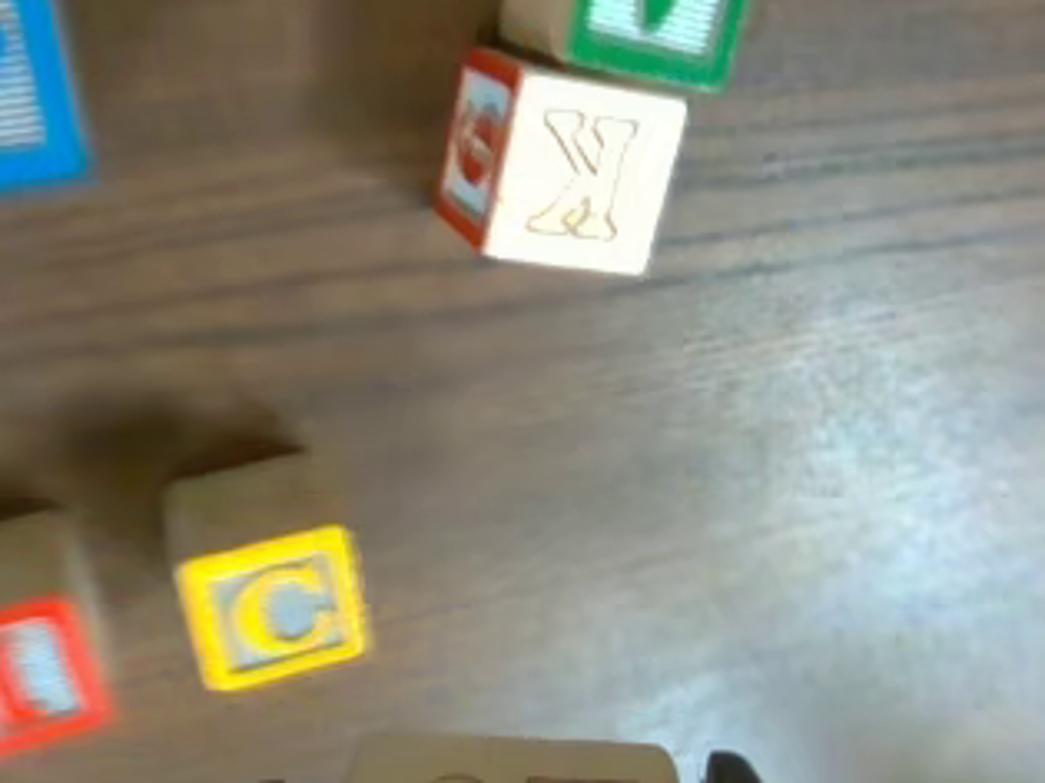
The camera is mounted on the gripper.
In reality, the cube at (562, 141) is 3.9cm wide.
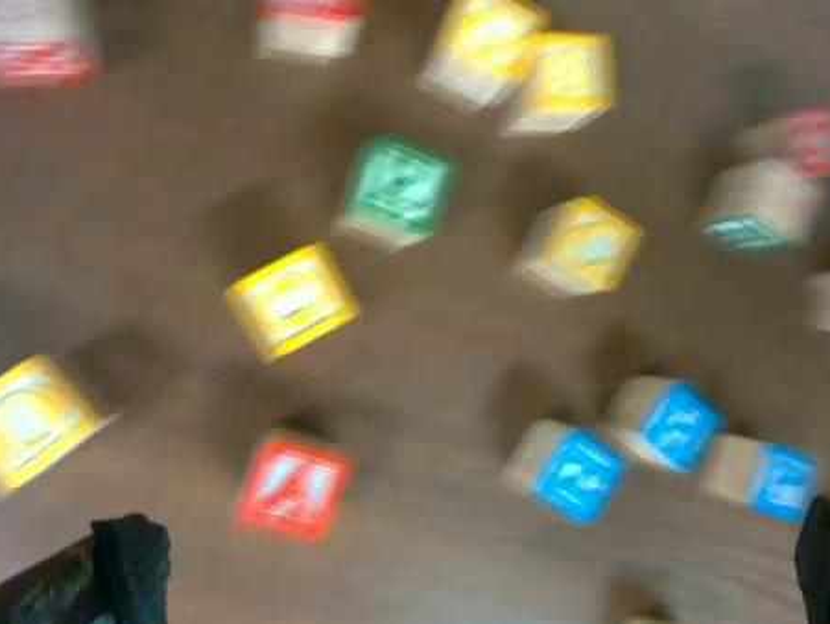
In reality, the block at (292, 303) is 3.0cm wide.
